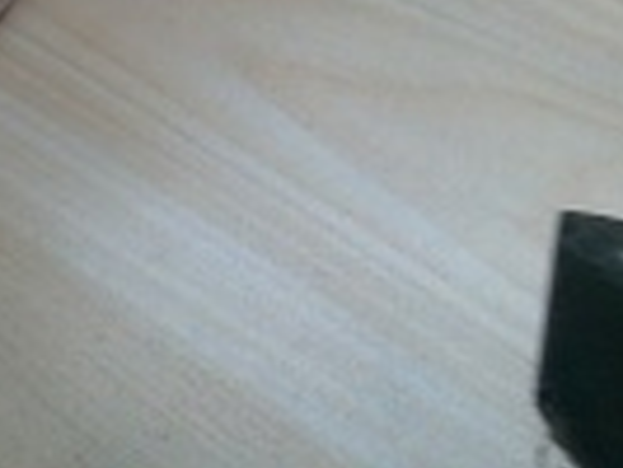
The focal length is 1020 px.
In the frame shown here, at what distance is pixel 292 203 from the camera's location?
0.177 metres

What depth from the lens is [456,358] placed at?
167 millimetres

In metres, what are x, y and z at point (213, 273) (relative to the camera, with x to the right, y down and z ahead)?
(-0.017, 0.007, 0.168)

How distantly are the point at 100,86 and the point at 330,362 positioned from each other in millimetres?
66

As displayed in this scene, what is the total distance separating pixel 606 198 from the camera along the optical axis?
18.7cm

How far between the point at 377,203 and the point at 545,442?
4.7 cm

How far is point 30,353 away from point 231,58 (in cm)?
6.9

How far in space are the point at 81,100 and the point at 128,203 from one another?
0.024 metres

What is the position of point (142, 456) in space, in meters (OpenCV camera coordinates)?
(-0.026, 0.033, 0.151)

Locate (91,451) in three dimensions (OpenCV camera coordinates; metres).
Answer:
(-0.033, 0.033, 0.150)

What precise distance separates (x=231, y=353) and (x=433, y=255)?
0.127 feet

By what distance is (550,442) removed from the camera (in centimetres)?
16.2

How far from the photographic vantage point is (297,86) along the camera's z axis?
190 mm

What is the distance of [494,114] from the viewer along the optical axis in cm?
19.2

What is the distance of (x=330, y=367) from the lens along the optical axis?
16.3 cm

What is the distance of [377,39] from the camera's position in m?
0.198

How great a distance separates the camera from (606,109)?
19.7cm
